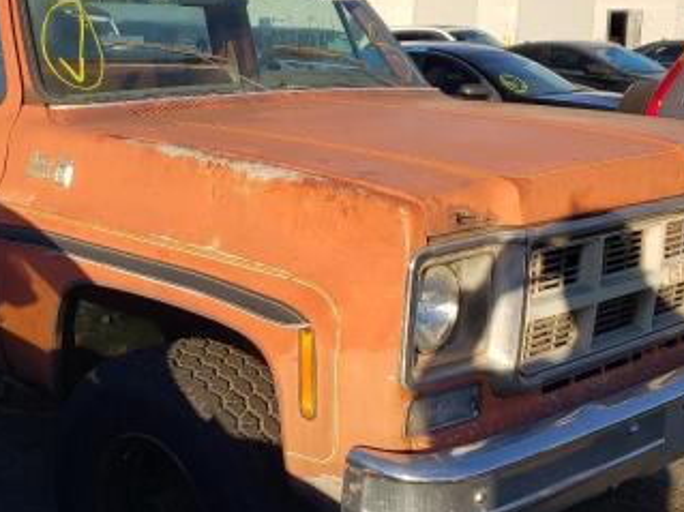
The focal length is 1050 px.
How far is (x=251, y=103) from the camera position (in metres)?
3.75

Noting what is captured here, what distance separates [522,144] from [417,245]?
834 mm

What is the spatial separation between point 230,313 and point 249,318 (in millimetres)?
70

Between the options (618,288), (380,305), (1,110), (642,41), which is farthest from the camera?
(642,41)

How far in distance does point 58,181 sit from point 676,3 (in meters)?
29.8

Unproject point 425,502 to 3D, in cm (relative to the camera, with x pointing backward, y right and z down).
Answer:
(-229, 18, 52)

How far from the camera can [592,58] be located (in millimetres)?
16098

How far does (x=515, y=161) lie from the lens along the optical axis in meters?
2.73

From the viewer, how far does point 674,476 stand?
444 centimetres

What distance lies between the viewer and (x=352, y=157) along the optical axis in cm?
277

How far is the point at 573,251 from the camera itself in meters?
2.71

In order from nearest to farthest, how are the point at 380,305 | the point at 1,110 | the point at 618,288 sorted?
the point at 380,305 → the point at 618,288 → the point at 1,110

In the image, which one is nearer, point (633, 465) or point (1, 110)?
point (633, 465)

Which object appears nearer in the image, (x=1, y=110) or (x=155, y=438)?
(x=155, y=438)

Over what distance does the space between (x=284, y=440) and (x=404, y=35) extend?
16800mm

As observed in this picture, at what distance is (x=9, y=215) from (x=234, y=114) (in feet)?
2.70

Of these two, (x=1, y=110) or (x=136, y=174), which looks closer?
(x=136, y=174)

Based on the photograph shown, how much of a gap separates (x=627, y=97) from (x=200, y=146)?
4520mm

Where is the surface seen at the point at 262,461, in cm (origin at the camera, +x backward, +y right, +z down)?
(-260, -20, 50)

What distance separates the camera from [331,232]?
241 cm

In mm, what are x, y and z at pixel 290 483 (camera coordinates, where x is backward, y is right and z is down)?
(-2532, -124, 540)

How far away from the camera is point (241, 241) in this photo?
2571mm

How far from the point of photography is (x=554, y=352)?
270cm
